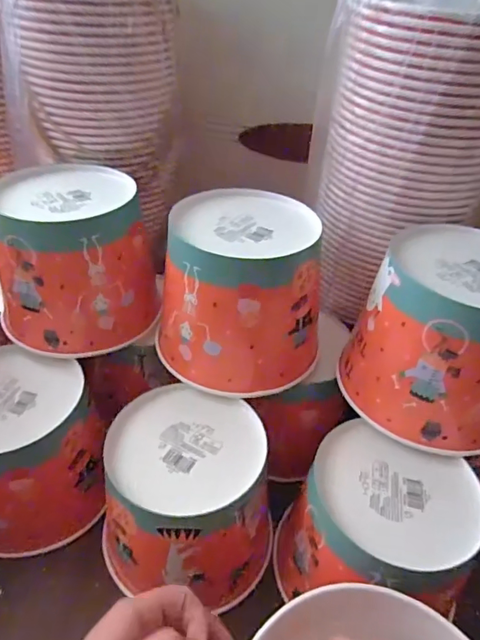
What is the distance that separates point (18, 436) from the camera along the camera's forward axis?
0.386 meters

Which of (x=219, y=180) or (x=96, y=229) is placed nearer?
(x=96, y=229)

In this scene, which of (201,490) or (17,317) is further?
(17,317)

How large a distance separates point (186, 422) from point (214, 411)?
2.7cm

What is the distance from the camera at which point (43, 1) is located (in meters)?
0.410

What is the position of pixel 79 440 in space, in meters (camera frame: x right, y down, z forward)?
(-0.145, 0.109, 0.419)

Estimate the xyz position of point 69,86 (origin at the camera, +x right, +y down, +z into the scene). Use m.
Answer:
(-0.169, -0.231, 0.459)

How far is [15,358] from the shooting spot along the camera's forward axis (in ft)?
1.475

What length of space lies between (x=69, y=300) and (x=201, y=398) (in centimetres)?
15.0

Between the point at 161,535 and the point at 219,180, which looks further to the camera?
the point at 219,180

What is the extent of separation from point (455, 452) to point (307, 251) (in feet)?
0.678

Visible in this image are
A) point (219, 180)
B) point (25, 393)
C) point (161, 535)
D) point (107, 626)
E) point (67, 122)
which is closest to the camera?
point (107, 626)

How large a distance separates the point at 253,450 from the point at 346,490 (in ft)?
0.263

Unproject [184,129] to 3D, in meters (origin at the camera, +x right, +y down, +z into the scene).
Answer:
(-0.065, -0.222, 0.542)

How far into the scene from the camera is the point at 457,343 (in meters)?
0.335

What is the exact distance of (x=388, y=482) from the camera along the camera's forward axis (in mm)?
376

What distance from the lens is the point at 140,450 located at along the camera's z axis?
1.258 feet

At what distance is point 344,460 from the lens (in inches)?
15.18

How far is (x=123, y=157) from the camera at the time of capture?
0.500 meters

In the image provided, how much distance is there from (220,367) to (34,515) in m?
0.222

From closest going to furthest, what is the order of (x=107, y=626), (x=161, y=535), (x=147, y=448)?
(x=107, y=626), (x=161, y=535), (x=147, y=448)

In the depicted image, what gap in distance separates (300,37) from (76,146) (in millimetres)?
274

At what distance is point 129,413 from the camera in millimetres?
410
